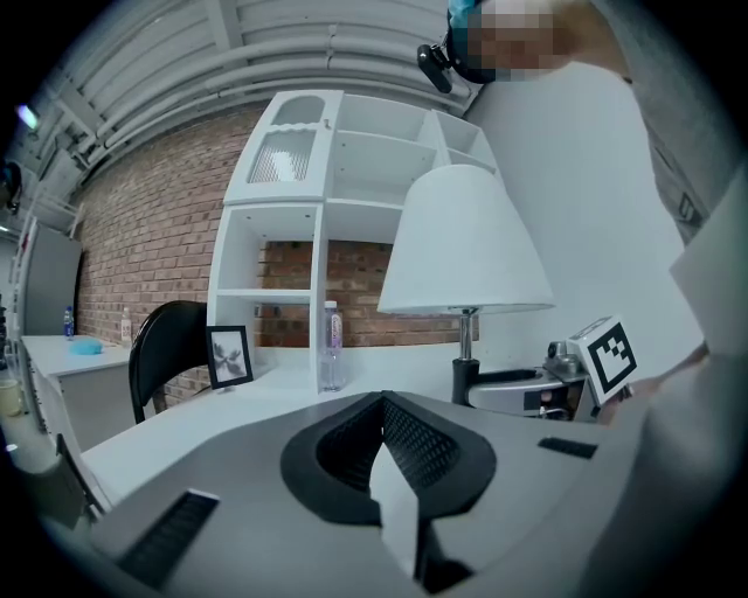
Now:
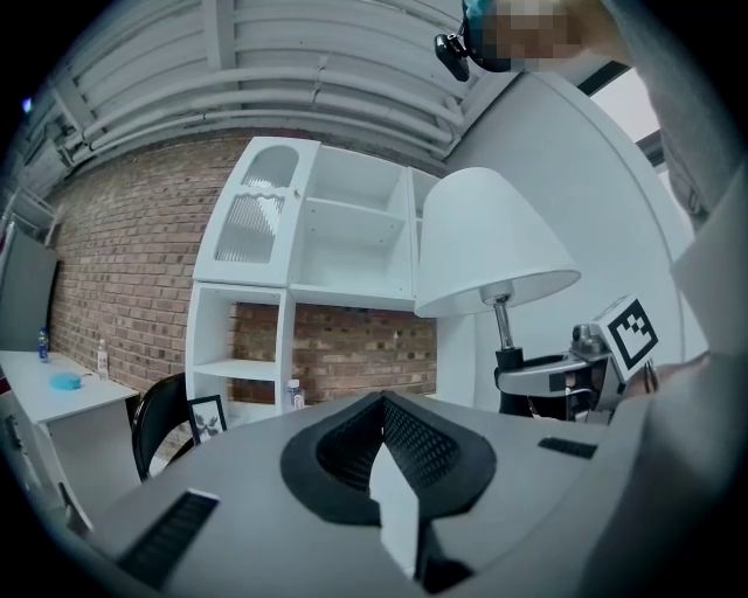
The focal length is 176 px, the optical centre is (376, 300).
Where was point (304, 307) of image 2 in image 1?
[336, 246]
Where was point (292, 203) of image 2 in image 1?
[324, 134]
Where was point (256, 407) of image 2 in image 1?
[287, 351]
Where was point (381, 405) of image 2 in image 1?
on the gripper
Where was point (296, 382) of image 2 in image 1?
[333, 303]
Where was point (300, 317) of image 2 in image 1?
[333, 257]
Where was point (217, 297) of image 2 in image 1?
[248, 226]
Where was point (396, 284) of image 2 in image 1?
hidden
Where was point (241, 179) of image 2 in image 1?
[269, 123]
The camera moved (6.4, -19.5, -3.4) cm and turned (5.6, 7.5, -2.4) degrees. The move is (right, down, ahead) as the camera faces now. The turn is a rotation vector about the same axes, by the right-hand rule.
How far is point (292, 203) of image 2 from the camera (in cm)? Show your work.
Same point in image 1: (324, 134)
Lens distortion: too large to triangulate
Depth ≈ 49.7 cm
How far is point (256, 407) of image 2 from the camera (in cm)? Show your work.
Same point in image 1: (287, 351)
Lens distortion: too large to triangulate
Depth ≈ 54.9 cm
